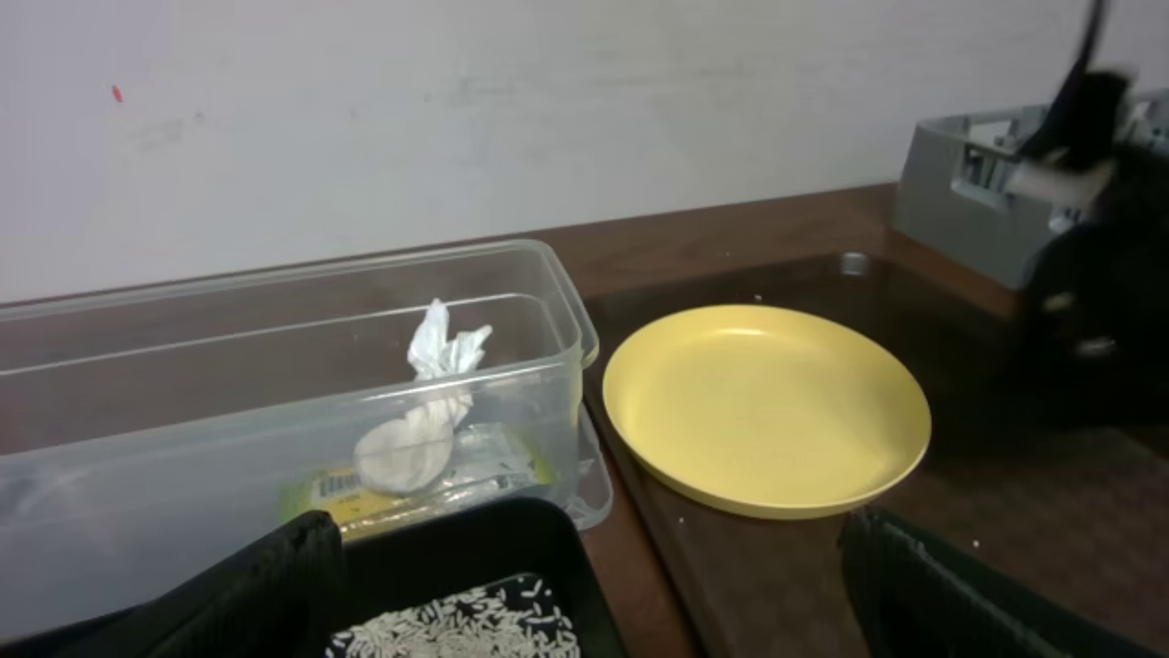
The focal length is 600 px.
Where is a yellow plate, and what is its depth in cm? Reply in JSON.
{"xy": [769, 412], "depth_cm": 35.8}
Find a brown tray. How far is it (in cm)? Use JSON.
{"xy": [1036, 494], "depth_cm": 30.0}
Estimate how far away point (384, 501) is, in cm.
27.0
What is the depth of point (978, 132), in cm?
57.8
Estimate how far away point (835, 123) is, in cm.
63.8
